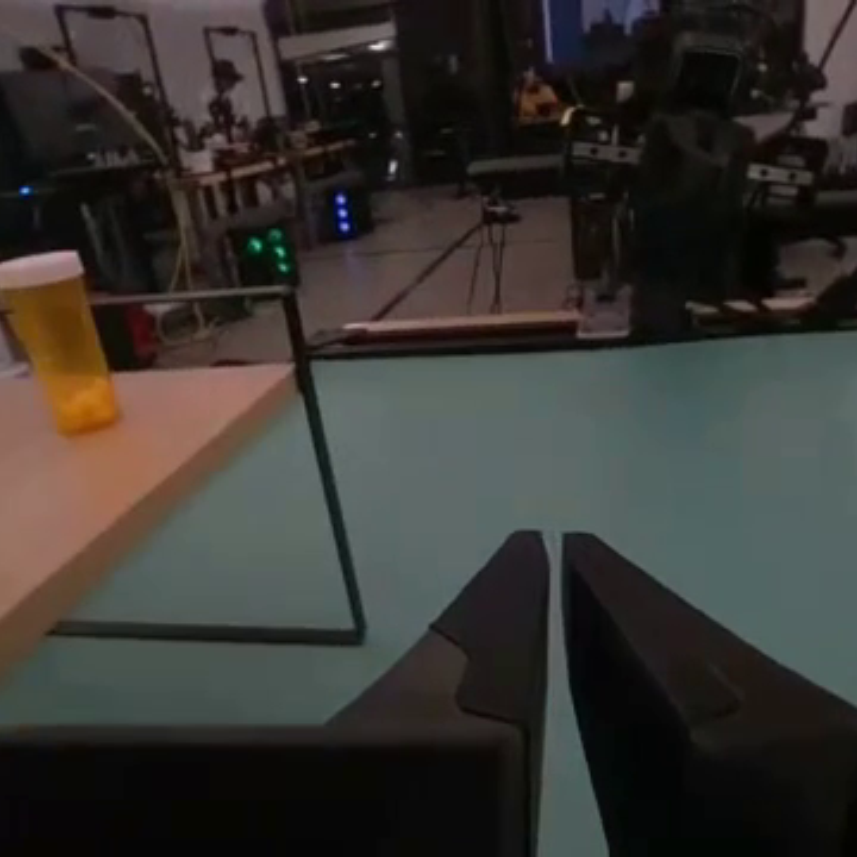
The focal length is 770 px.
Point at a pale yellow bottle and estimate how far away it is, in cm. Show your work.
Position in the image: (39, 282)
Edges: (34, 254), (80, 432)
Size in pixels = sqrt((80 - 34)**2 + (432 - 254)**2) = 184 px
Real size ~ 6.4 cm
Depth = focal length * real size / size in pixels = 770 * 6.4 / 184 = 26.8 cm
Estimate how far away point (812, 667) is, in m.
0.329
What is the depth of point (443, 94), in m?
4.737
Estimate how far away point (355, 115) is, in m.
4.846
